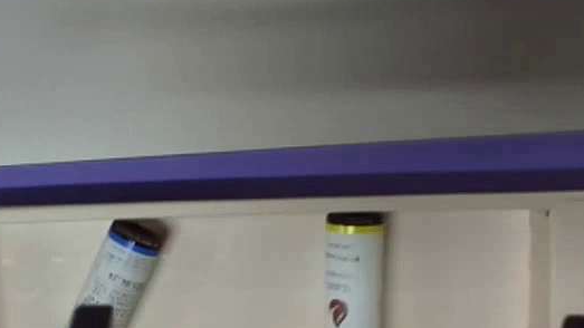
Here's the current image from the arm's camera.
the slanted blue-banded bottle at pixel 121,275 z-depth (centimetres)	33
the yellow-banded bottle at pixel 355,287 camera range (centimetres)	34
camera range to the point at 491,161 (centimetres)	36
point-to-point distance the yellow-banded bottle at pixel 355,287–the slanted blue-banded bottle at pixel 121,275 (centimetres)	10
